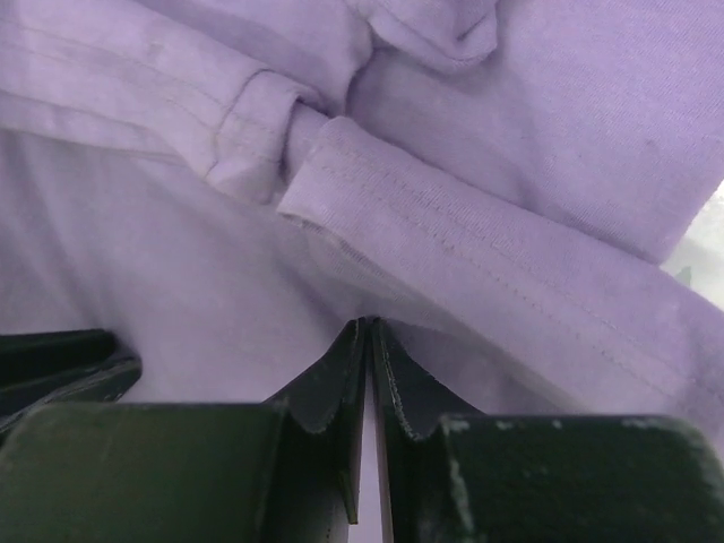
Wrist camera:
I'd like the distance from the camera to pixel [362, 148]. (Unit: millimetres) 104mm
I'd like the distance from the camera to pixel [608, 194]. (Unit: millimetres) 114mm
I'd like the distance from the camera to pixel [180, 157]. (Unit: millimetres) 141mm
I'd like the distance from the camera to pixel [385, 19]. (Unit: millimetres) 102mm
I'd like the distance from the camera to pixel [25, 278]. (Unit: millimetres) 186mm
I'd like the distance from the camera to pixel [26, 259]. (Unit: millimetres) 183mm
